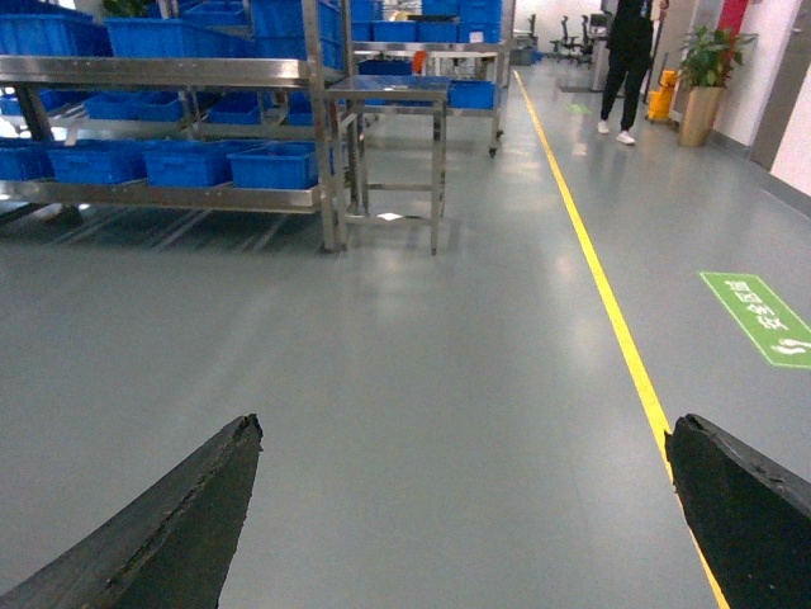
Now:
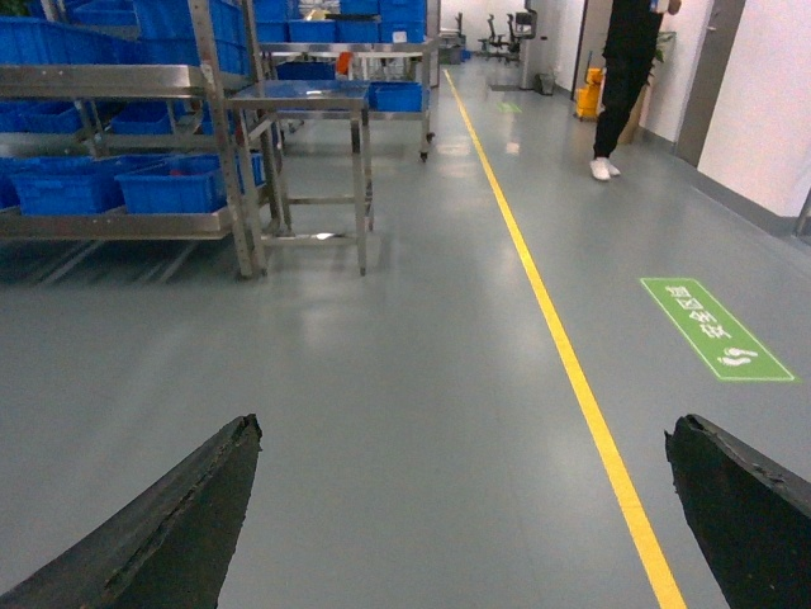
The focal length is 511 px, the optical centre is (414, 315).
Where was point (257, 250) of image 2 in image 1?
[340, 226]
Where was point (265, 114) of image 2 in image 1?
[353, 106]
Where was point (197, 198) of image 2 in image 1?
[294, 176]
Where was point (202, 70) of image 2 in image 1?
[308, 64]
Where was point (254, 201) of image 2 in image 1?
[341, 182]
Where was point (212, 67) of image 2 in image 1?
[316, 62]
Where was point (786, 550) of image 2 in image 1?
on the gripper
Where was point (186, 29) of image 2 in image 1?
[293, 29]
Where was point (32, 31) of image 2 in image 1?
[173, 30]
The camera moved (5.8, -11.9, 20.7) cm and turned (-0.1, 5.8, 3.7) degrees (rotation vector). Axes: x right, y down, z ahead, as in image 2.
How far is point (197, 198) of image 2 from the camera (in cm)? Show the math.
Match in image 1: (294, 176)
Lens distortion: small
Corrected for the turn = (294, 176) rotated by (0.1, -5.8, -3.7) degrees = (229, 181)
Parallax in x = 229 − 197 = 32 px
Pixels from centre = 229 − 414 = -185 px
Depth = (focal length × move right − pixels from centre × move ahead) / parallax = (511 × 5.8 − (-185) × 20.7) / 32 = (2963.8 − (-3829.5)) / 32 = 6793.3 / 32 = 212.3 cm
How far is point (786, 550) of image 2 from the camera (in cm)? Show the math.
Match in image 1: it moves with the camera, so can't triangulate
Depth ≈ 7.4 cm
